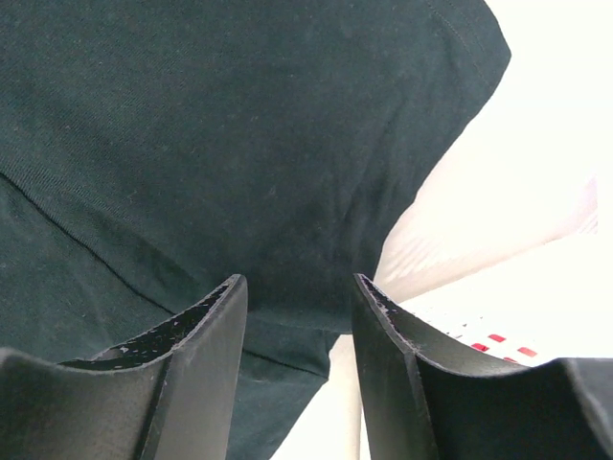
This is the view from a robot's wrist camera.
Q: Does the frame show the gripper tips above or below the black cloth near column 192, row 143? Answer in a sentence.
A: The gripper tips appear below the black cloth near column 192, row 143 in the frame.
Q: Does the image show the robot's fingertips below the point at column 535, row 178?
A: Yes.
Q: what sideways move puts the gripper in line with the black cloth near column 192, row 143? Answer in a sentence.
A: The lateral offset of the black cloth near column 192, row 143 from the gripper fingertips is 3 cm left.
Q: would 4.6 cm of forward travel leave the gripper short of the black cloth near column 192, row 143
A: No.
